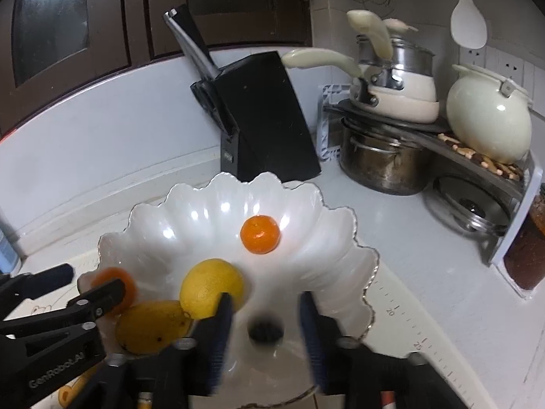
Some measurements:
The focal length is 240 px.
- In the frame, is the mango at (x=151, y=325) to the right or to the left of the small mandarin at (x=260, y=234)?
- left
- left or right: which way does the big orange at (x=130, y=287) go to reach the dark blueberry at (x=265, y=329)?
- right
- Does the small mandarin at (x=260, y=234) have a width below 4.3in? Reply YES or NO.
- YES
